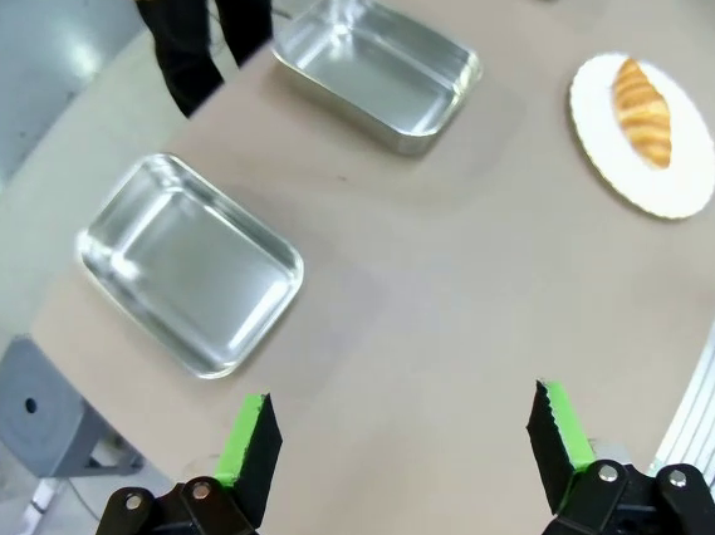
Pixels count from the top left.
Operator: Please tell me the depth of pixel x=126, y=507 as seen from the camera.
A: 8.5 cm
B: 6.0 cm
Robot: A
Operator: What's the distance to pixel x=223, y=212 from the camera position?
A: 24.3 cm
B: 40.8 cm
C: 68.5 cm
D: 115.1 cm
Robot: B
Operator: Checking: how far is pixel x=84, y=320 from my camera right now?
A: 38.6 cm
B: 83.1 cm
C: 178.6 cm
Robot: A
